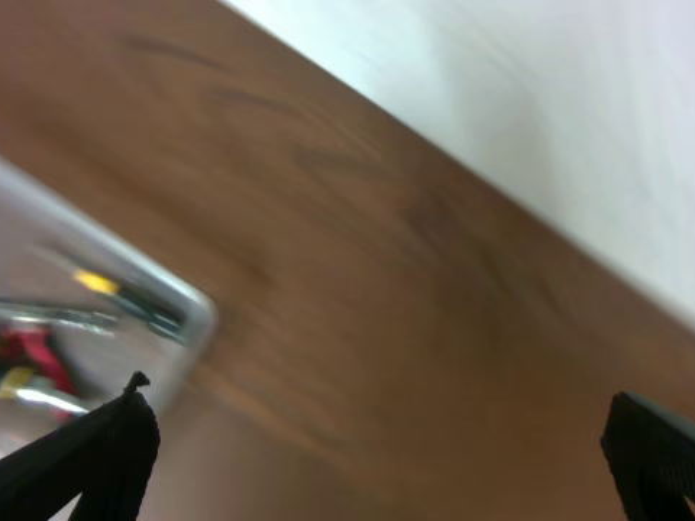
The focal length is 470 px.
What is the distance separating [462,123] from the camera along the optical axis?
1.588ft

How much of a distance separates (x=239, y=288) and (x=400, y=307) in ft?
0.526

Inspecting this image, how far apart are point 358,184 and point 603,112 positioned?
24.2 cm

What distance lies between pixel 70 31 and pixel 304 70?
23.1 centimetres

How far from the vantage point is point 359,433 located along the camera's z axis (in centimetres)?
44.1

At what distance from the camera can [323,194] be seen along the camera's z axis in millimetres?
493

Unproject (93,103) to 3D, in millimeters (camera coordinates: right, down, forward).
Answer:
(-243, -151, 463)

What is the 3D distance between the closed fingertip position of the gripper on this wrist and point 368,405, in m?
0.370

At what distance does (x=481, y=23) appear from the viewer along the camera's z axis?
36.9cm

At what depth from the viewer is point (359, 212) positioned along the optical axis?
19.61 inches

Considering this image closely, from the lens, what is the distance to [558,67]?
0.368 m

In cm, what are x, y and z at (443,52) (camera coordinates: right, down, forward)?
(8.7, -18.7, 41.5)

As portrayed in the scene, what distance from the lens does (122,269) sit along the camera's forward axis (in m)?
0.430

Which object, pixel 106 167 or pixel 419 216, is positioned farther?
pixel 419 216

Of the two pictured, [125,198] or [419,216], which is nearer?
[125,198]

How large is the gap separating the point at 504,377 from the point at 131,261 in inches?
15.15

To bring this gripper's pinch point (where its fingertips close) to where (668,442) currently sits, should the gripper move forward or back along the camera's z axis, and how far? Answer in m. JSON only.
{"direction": "back", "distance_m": 0.023}

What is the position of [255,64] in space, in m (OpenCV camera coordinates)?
(-0.098, -0.212, 0.512)

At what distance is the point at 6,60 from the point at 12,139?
0.269ft

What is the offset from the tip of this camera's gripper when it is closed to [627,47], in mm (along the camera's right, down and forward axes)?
(198, -190, 232)

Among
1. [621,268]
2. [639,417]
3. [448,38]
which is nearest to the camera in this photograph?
[639,417]

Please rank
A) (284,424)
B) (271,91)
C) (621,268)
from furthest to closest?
(621,268)
(271,91)
(284,424)

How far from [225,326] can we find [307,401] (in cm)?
10.3

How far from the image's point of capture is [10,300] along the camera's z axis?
0.405 m

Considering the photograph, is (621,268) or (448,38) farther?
(621,268)

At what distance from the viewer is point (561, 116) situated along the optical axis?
41.1 centimetres

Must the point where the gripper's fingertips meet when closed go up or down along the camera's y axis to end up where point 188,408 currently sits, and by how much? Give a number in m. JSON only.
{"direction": "down", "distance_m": 0.094}
